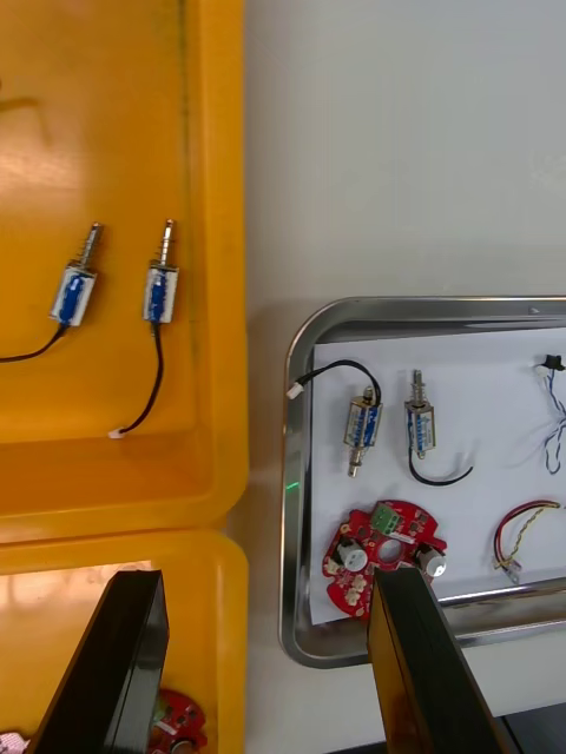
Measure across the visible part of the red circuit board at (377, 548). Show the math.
Actual span ≈ 8.7 cm
Edges: (328, 591), (423, 510)
Span in pixels = √((423 - 328)² + (591 - 510)²) = 125 px
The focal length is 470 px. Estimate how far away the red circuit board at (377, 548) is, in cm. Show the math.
Distance = focal length × actual span / span in pixels = 470 × 8.7 / 125 = 32.7 cm
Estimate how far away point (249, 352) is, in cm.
27.4
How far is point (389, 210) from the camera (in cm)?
26.6
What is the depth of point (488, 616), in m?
0.35
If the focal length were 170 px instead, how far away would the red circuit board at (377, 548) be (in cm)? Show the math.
Distance = focal length × actual span / span in pixels = 170 × 8.7 / 125 = 11.8 cm
